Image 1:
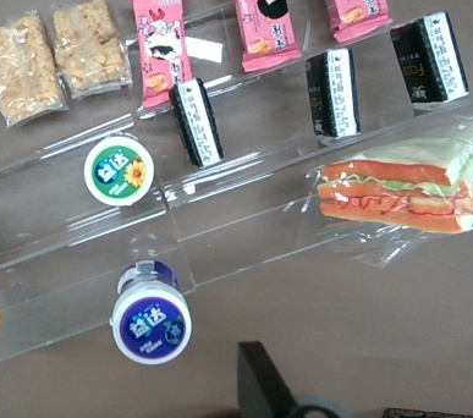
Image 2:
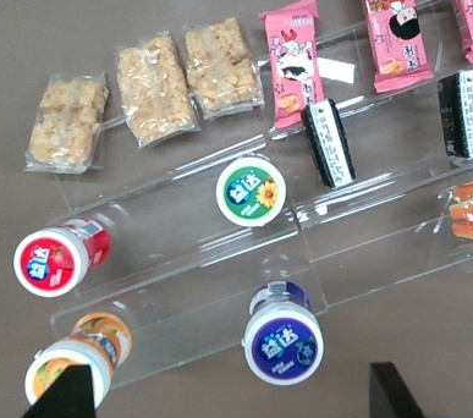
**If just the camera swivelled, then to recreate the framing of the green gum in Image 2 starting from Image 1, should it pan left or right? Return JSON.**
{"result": "left"}

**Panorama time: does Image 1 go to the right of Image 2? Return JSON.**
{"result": "yes"}

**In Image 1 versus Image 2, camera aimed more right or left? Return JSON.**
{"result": "right"}

